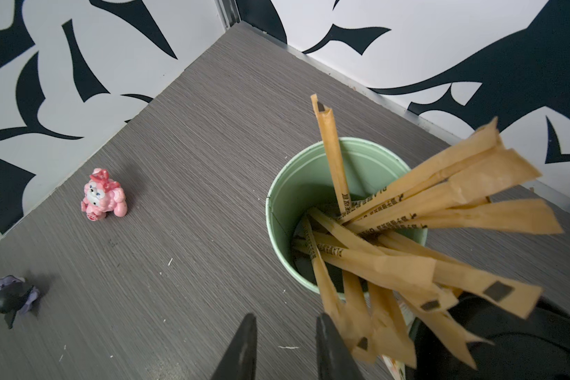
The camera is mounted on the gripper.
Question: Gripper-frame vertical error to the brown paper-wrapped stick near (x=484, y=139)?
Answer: up 6.1 cm

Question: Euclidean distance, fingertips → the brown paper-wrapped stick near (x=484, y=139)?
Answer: 11.2 cm

